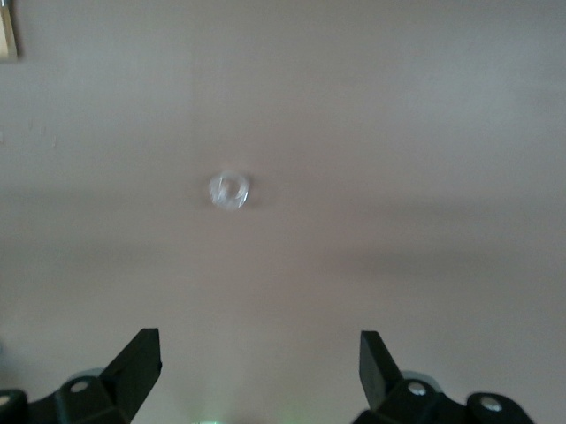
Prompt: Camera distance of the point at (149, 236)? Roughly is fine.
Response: 21 inches

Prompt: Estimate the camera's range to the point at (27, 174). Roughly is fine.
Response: 20 inches

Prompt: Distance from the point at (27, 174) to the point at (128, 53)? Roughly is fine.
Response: 10 inches

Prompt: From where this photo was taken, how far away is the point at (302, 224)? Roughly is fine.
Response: 21 inches

